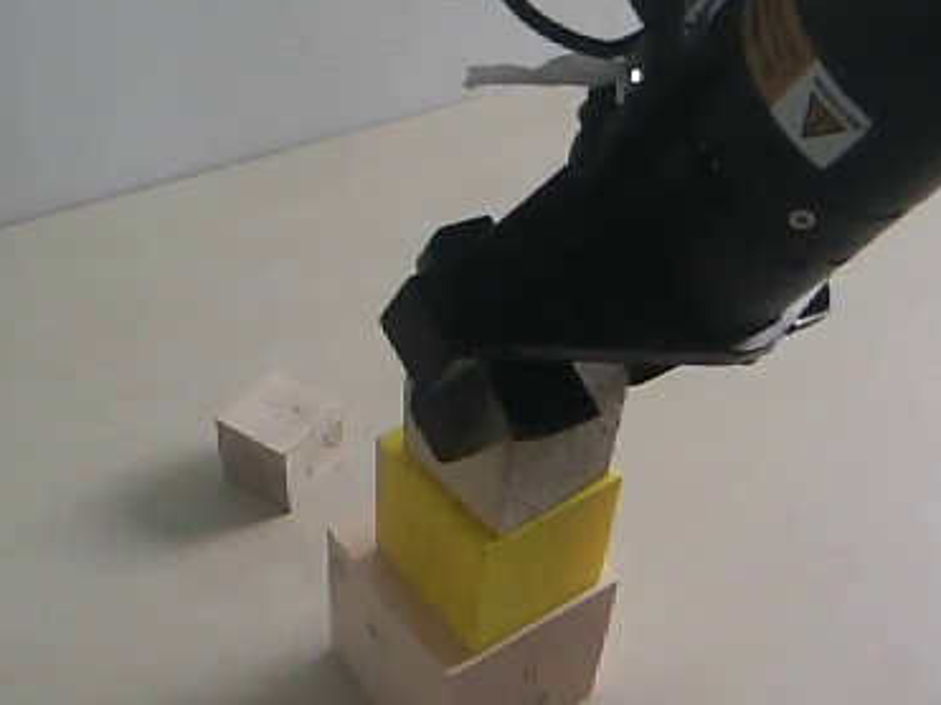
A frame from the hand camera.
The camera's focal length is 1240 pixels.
Operator: Does the tiny pale wood cube at x=280, y=432 fit in 0.08 m of space side to side? Return a boolean.
Robot: True
Operator: Tell me the distance from the viewpoint to the tiny pale wood cube at x=280, y=432. Answer in a sentence.
Robot: It's 0.550 m away.
